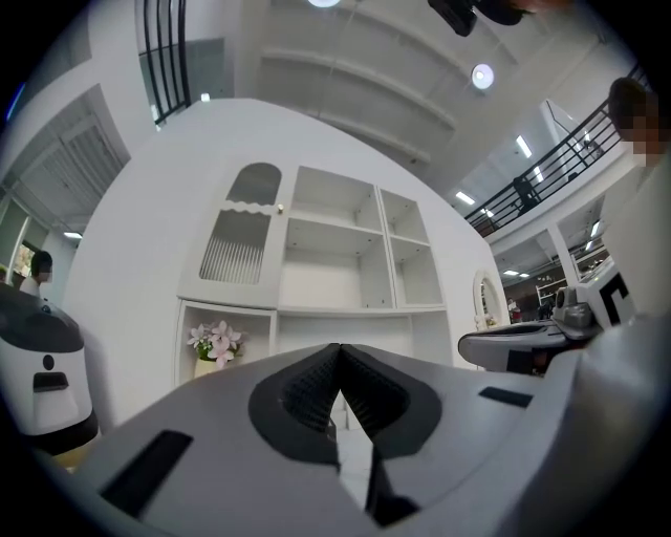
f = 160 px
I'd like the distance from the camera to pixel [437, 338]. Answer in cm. It's 62.6 centimetres away.
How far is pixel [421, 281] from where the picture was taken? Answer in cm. Depth: 75.3 centimetres.
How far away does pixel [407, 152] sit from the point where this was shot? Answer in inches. Depth: 155.6 inches.
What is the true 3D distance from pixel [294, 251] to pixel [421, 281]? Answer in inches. Somewhere around 26.0 inches.
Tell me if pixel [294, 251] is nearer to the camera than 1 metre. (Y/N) Y
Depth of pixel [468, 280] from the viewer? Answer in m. I'd estimate 1.157 metres.
